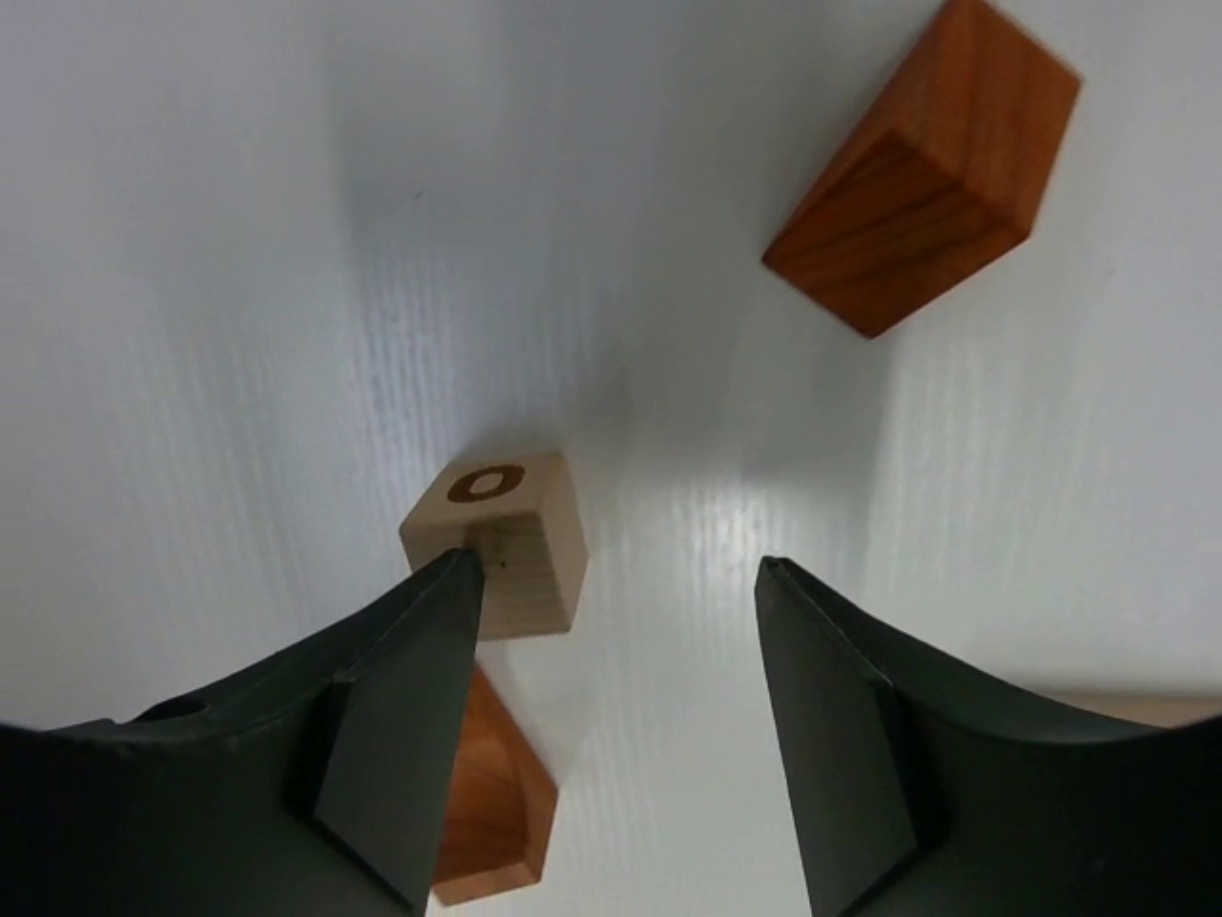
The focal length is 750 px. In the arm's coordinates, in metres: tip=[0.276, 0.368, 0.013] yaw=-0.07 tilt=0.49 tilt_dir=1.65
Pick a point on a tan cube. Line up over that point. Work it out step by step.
Tan cube: pixel (495, 537)
Spot straight below the gripper: (621, 511)
Error right in the picture ≈ -0.024 m
Error up in the picture ≈ 0.007 m, after correcting for the viewing angle (in raw pixels, the point is below the landing spot)
Picture right, in the arm's axes = (cos(yaw), sin(yaw)) = (cos(-0.07), sin(-0.07)) = (0.998, -0.070)
Picture up, in the arm's axes = (-sin(yaw), cos(yaw)) = (0.070, 0.998)
Move = error right × picture right + error up × picture up = -0.024 × (0.998, -0.070) + 0.007 × (0.070, 0.998) = (-0.023, 0.009) m
New position = tip + move = (0.276, 0.368) + (-0.023, 0.009) = (0.253, 0.377) m
Distance to move = √((-0.023)² + 0.009²) = 0.025 m
Lined up before moving (within 0.02 m)? 0.025 ≥ 0.02, so no
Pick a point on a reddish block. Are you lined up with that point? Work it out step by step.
Reddish block: pixel (928, 161)
Spot straight below the gripper: (621, 511)
Error right in the picture ≈ 0.050 m
Error up in the picture ≈ 0.077 m
Picture right, in the arm's axes = (cos(yaw), sin(yaw)) = (cos(-0.07), sin(-0.07)) = (0.998, -0.070)
Picture up, in the arm's axes = (-sin(yaw), cos(yaw)) = (0.070, 0.998)
Move = error right × picture right + error up × picture up = 0.050 × (0.998, -0.070) + 0.077 × (0.070, 0.998) = (0.055, 0.073) m
New position = tip + move = (0.276, 0.368) + (0.055, 0.073) = (0.331, 0.441) m
Distance to move = √(0.055² + 0.073²) = 0.091 m
Lined up (within 0.02 m)? 0.091 ≥ 0.02, so no
